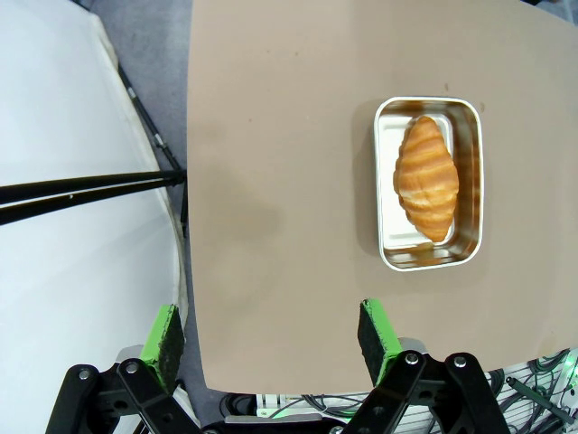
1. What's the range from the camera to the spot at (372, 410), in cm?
7.5
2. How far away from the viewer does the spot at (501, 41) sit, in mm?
330
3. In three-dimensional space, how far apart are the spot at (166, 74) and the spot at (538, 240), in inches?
49.9
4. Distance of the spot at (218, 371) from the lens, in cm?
43.1
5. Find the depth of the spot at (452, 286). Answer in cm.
39.6
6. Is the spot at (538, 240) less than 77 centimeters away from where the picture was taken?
yes
